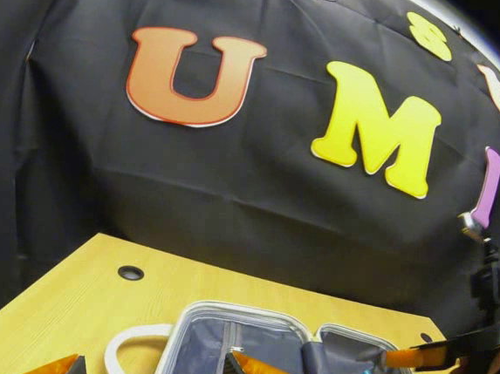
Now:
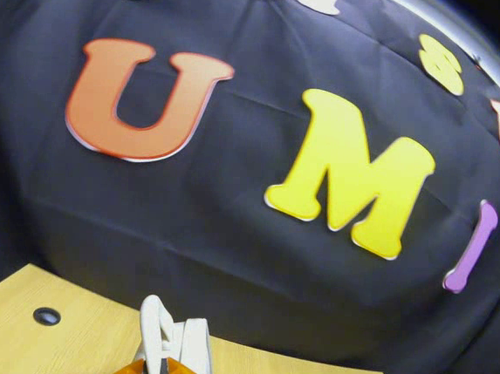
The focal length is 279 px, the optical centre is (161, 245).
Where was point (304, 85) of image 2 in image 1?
[326, 59]
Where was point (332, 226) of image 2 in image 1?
[369, 170]
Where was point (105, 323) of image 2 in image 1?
[185, 274]
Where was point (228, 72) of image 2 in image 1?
[262, 51]
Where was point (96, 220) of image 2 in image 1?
[166, 181]
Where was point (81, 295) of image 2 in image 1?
[155, 253]
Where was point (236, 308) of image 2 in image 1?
[298, 251]
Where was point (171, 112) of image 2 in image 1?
[222, 84]
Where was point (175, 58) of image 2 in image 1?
[216, 41]
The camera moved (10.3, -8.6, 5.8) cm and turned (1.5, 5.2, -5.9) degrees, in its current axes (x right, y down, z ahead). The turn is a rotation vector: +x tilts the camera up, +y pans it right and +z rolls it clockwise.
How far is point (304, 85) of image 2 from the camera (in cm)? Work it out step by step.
Match in image 1: (326, 59)
Lens distortion: too large to triangulate
Depth by eye ≈ 39.6 cm
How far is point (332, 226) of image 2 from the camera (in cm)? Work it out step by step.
Match in image 1: (369, 170)
Lens distortion: too large to triangulate
Depth by eye ≈ 47.2 cm
